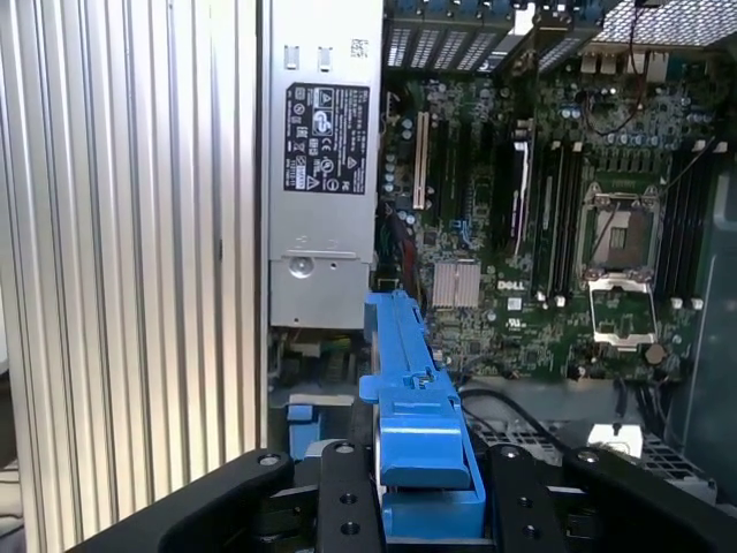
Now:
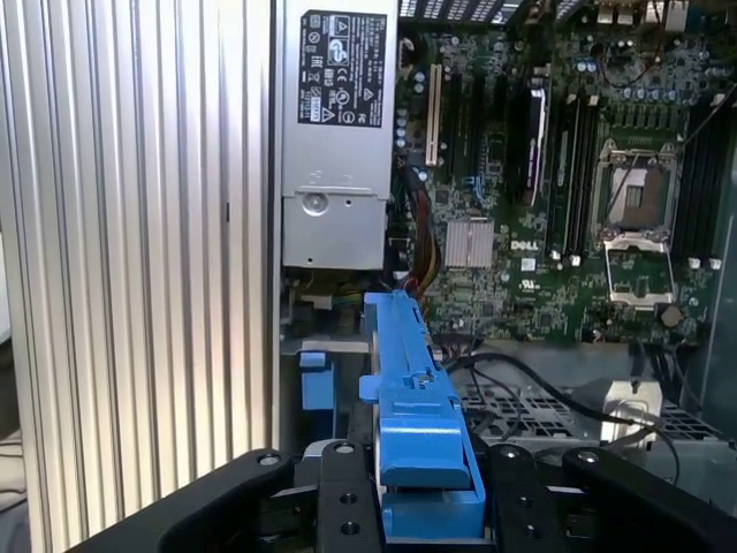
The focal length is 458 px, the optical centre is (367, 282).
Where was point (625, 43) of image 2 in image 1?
[608, 90]
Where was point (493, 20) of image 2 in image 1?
[480, 67]
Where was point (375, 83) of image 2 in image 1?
[359, 152]
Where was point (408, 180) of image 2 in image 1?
[394, 229]
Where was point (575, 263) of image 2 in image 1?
[560, 304]
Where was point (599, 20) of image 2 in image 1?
[582, 69]
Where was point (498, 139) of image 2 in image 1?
[484, 183]
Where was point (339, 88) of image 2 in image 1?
[323, 157]
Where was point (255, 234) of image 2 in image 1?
[247, 273]
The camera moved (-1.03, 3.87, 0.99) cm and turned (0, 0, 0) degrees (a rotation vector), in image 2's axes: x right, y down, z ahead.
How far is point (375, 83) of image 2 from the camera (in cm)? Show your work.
Same point in image 1: (359, 152)
Lens distortion: small
With the camera's turn undone = (359, 152) rotated by (0, 0, 0) degrees = (359, 152)
Parallax in y = 152 - 83 = 69 px
Pixels from centre = 152 - 282 = -130 px
Depth = (focal length * move down - pixels from centre * move ahead) / parallax = (458 * 3.87 - (-130) * 0.99) / 69 = (1772.46 - (-128.7)) / 69 = 1901.16 / 69 = 27.6 cm
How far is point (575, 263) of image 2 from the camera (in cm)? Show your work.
Same point in image 1: (560, 304)
Lens distortion: small
With the camera's turn undone = (560, 304) rotated by (0, 0, 0) degrees = (560, 304)
Parallax in y = 304 - 263 = 41 px
Pixels from centre = 304 - 282 = 22 px
Depth = (focal length * move down - pixels from centre * move ahead) / parallax = (458 * 3.87 - 22 * 0.99) / 41 = (1772.46 - 21.78) / 41 = 1750.68 / 41 = 42.7 cm
